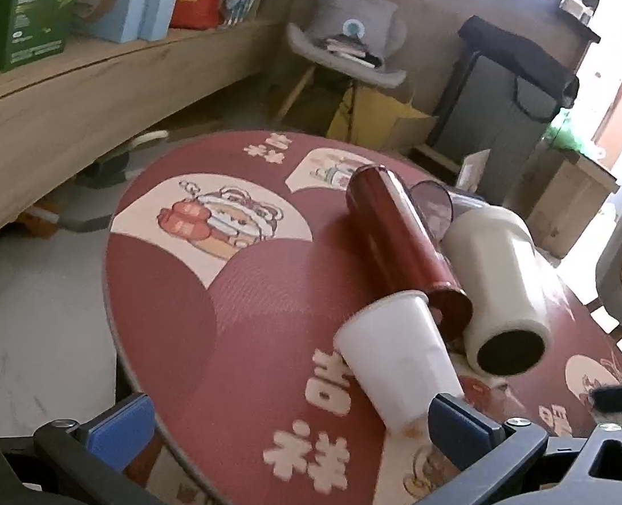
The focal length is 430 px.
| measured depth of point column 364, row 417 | 23cm. |
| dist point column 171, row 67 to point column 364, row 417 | 93cm. |
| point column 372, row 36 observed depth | 150cm. |
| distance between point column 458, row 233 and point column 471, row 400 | 15cm. |
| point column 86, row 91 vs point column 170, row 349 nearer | Point column 170, row 349. |
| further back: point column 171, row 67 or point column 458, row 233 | Point column 171, row 67. |
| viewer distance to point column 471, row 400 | 27cm. |
